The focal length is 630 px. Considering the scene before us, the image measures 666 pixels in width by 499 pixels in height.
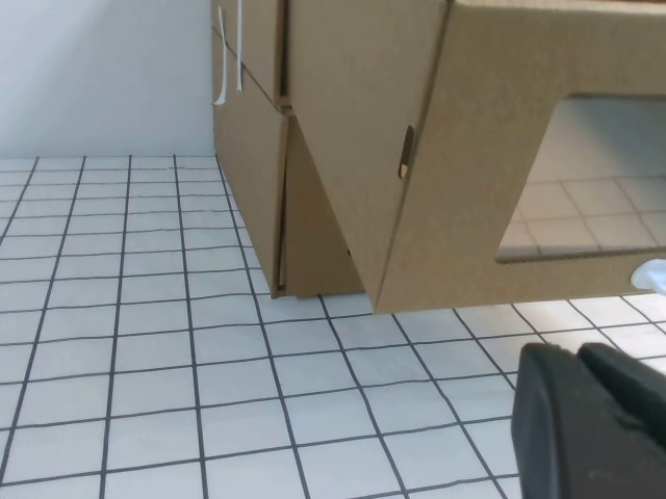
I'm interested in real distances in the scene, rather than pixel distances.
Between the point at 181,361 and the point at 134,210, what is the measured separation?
239 millimetres

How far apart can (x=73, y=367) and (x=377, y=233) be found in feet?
0.784

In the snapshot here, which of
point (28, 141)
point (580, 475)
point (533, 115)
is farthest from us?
point (28, 141)

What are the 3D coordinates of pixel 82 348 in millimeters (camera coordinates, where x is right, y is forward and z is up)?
(-159, 402, -59)

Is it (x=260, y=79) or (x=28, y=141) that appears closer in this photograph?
(x=260, y=79)

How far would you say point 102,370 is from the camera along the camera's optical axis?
385 mm

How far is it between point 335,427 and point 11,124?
1.713 feet

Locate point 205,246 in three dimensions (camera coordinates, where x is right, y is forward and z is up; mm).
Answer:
(-109, 534, 7)

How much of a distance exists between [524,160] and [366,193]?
64 millimetres

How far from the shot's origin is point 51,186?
0.628 metres

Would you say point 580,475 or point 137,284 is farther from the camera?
point 137,284

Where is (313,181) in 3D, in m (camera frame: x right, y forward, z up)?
(-0.014, 0.414, 0.049)

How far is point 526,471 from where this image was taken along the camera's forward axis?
11.0 cm

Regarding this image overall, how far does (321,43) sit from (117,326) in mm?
238

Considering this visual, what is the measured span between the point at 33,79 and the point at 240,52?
287mm

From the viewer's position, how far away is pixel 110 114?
0.692m

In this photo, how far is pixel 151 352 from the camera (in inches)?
15.86

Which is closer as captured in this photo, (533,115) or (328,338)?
(533,115)

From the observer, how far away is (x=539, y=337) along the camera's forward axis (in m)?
0.444

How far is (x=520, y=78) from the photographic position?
194mm

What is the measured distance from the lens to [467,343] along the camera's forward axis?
0.430 metres

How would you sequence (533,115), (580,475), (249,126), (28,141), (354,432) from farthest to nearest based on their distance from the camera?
1. (28,141)
2. (249,126)
3. (354,432)
4. (533,115)
5. (580,475)

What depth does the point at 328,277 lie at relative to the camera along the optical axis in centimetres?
45.9
